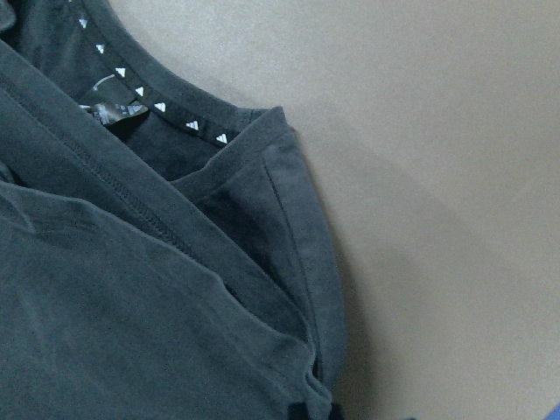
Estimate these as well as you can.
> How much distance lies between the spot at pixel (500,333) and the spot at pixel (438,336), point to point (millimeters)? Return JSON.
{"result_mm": 29}
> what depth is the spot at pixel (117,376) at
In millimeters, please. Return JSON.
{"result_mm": 211}
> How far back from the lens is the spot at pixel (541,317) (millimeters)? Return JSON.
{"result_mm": 191}
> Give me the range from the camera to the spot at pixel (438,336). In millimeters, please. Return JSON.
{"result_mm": 198}
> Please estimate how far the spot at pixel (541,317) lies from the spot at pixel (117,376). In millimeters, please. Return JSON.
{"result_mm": 213}
